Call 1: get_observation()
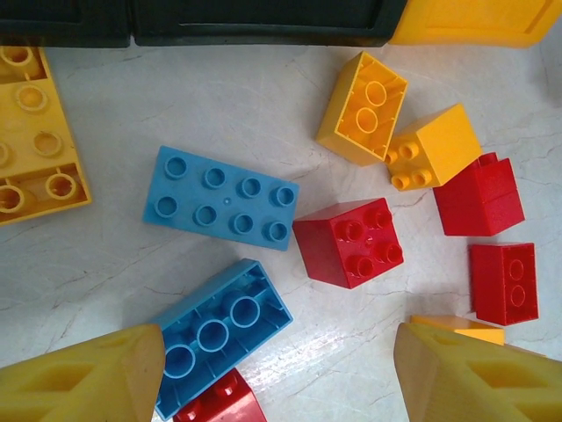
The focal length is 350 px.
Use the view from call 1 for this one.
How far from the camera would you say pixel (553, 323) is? It's about 256 mm away.
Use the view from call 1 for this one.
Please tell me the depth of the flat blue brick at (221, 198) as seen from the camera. 146 mm.
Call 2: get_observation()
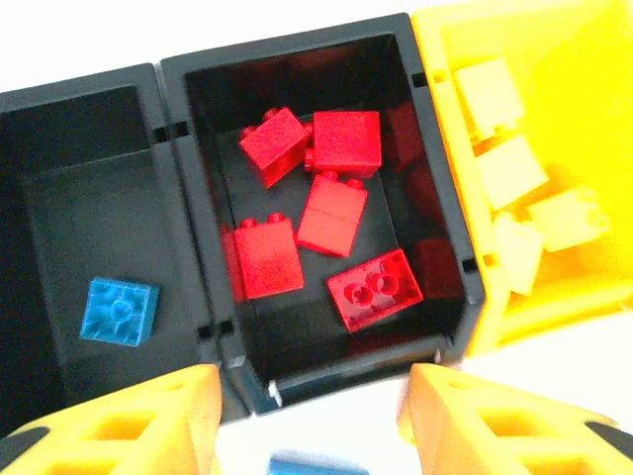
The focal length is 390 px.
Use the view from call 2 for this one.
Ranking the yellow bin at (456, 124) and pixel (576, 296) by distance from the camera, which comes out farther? I'd go with pixel (576, 296).
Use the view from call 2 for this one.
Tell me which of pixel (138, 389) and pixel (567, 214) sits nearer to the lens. The nearer one is pixel (138, 389).
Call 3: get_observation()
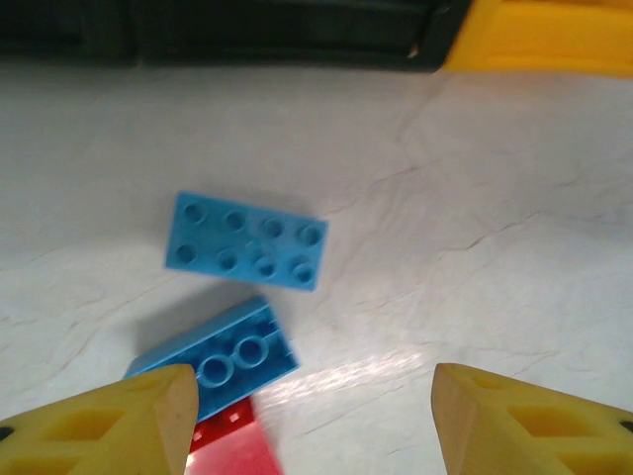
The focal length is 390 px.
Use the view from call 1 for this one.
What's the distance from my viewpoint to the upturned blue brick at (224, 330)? I'd estimate 141 mm.
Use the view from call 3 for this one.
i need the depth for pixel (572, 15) The camera is 164 mm from pixel (572, 15).
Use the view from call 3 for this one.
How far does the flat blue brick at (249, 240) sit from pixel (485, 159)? About 136 mm apart.
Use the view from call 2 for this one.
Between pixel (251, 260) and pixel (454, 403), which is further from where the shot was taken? Pixel (251, 260), by depth.
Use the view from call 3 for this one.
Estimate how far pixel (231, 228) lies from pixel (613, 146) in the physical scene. I get 229 mm.
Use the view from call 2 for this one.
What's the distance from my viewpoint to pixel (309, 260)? Estimated at 245 mm.
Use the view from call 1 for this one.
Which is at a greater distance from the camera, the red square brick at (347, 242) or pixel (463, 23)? Pixel (463, 23) is more distant.
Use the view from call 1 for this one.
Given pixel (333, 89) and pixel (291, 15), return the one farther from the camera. Pixel (333, 89) is more distant.
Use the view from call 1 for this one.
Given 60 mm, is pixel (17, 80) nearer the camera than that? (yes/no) No
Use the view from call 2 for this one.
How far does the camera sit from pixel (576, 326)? About 221 mm.
